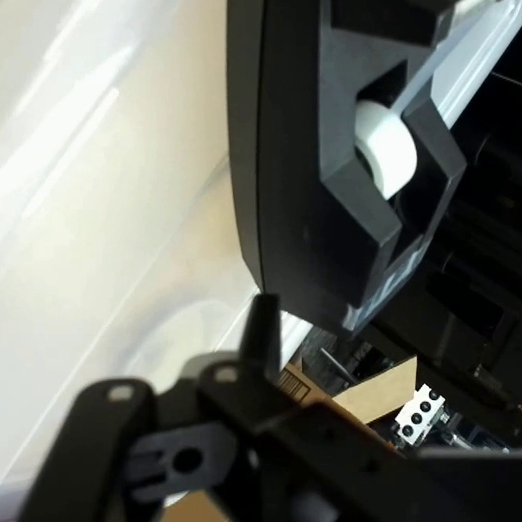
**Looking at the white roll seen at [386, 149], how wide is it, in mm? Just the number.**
19

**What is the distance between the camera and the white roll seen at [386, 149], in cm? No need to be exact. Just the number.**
20

